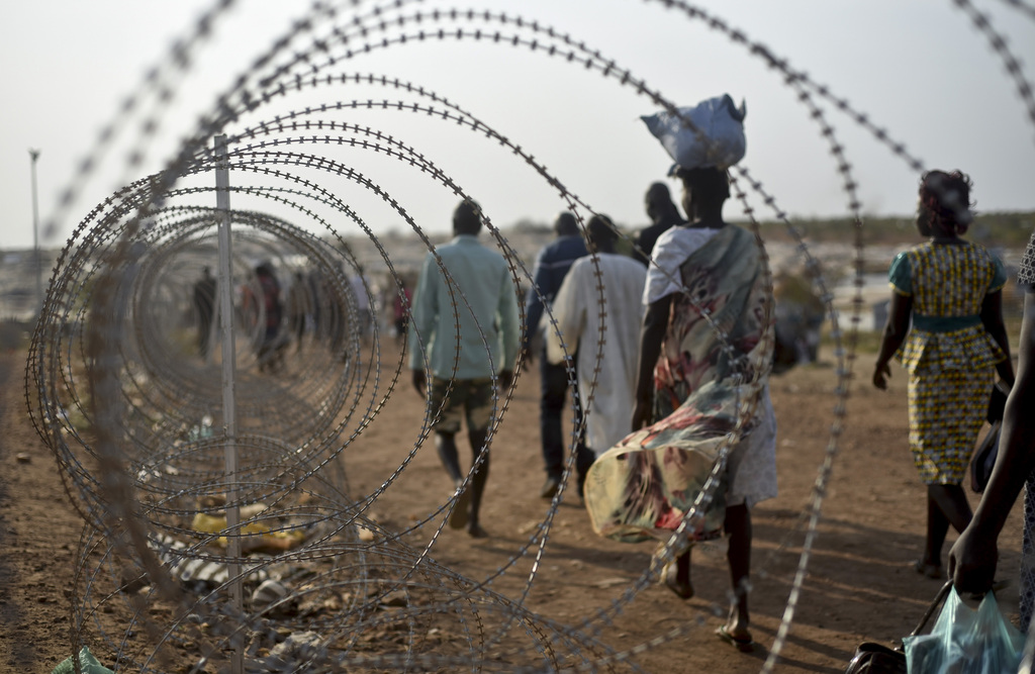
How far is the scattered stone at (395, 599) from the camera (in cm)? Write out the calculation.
Edges: (380, 599), (408, 599)
Actual size ~ 15.4 cm
Size in pixels = 408 - 380 = 28 px
Focal length ~ 900 px
Depth = focal length * actual size / size in pixels = 900 * 15.4 / 28 = 495.0 cm
